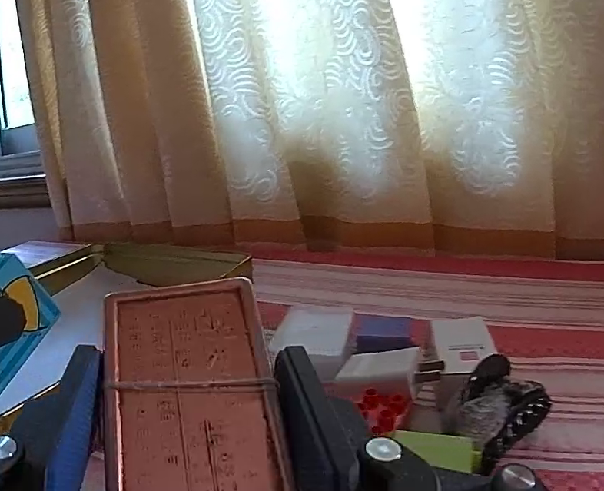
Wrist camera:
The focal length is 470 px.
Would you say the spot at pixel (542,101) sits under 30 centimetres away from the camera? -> no
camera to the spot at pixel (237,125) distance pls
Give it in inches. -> 21.4
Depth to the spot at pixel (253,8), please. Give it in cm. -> 52.6
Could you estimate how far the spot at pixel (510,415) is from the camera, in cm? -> 21.1
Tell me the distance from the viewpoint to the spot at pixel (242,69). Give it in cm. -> 51.8
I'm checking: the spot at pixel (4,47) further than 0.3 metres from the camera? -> yes
